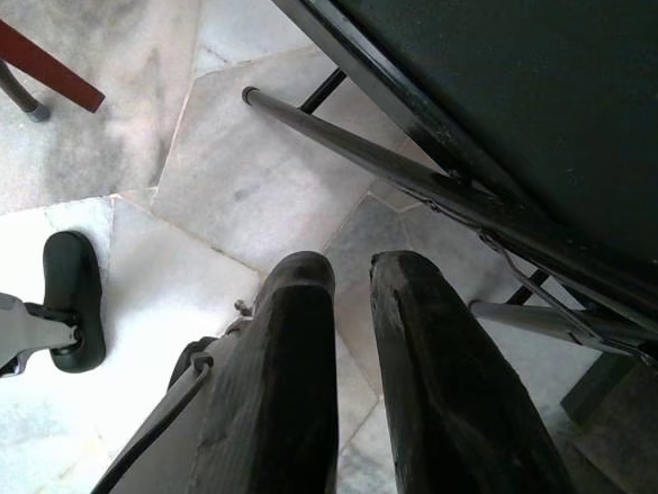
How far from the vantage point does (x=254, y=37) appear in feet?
1.96

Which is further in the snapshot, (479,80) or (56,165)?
(56,165)

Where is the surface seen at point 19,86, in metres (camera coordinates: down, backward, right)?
(-0.200, -0.557, -0.384)

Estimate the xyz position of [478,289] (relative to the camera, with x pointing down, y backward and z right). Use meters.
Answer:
(0.062, -0.656, 0.216)

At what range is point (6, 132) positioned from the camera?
2.013ft

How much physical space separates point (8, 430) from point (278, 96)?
2.004 ft

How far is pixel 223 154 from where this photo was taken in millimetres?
631

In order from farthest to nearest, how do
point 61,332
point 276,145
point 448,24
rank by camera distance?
point 276,145 → point 61,332 → point 448,24

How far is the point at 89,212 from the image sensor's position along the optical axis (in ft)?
2.07

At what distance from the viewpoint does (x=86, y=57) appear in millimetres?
599

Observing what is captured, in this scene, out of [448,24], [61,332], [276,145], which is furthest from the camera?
[276,145]

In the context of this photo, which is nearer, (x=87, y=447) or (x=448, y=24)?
(x=448, y=24)

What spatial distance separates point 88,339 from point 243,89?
39.7 cm

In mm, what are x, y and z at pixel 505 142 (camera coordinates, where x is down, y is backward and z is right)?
(-48, -208, 82)

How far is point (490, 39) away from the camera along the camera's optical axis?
7.60 inches

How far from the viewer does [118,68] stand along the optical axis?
1.989 ft

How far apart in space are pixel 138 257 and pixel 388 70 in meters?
0.53

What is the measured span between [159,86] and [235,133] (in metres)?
0.12

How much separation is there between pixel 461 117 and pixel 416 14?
5.0cm

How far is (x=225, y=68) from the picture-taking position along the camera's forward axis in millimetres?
609

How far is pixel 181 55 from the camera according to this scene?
0.62 metres

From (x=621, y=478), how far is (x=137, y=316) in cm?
62.3
